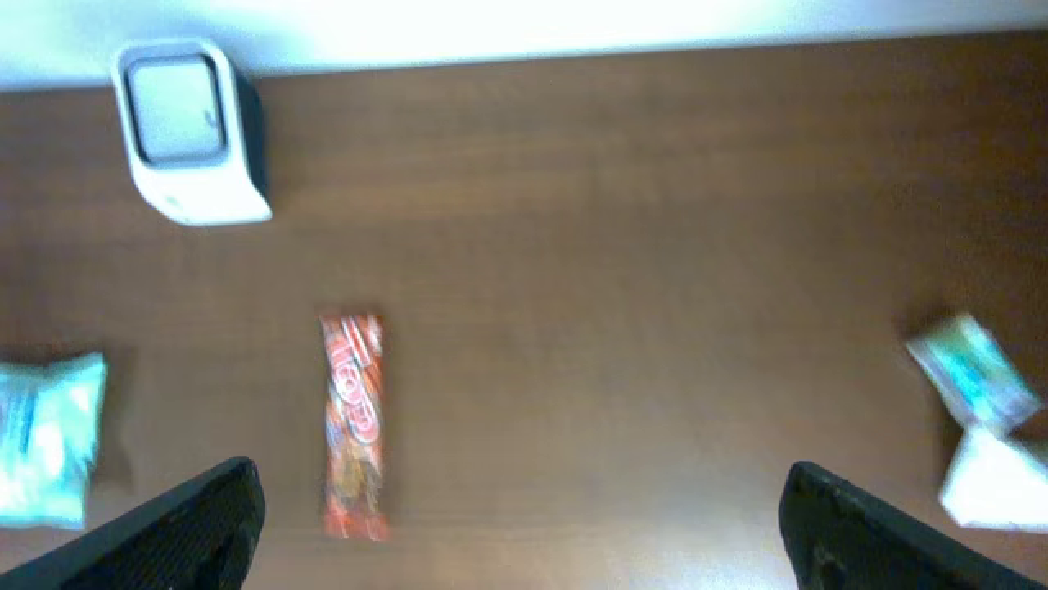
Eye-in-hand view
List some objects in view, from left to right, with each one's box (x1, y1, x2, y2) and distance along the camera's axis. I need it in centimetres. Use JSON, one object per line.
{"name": "light blue plastic packet", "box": [0, 354, 106, 529], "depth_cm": 40.7}
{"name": "white object", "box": [113, 39, 272, 226], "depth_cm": 41.7}
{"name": "red snack bar", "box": [321, 315, 388, 541], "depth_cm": 45.9}
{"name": "green and white packet", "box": [907, 315, 1043, 436], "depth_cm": 42.4}
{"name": "white object", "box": [940, 428, 1048, 533], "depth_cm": 41.8}

